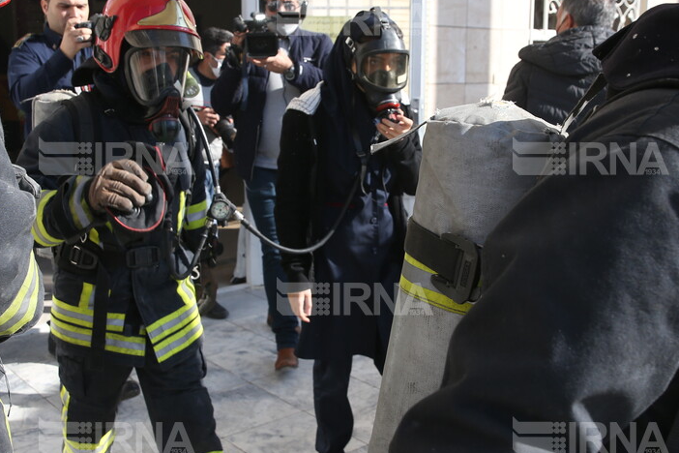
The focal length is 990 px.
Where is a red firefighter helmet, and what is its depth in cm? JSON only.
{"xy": [145, 21], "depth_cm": 277.3}
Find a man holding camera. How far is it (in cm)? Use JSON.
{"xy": [268, 115], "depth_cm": 461.5}
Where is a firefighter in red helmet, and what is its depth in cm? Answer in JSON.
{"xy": [132, 266], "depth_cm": 275.9}
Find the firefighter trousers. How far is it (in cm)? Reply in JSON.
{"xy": [168, 434], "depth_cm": 282.2}
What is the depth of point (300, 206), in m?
3.192
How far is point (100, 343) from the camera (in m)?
2.777
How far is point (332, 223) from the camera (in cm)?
319.8
